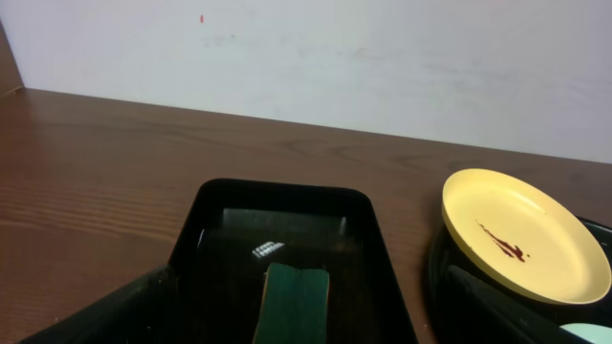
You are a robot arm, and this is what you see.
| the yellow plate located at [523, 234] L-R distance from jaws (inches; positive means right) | 10.0 |
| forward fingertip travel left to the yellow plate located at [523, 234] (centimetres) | 22.2 |
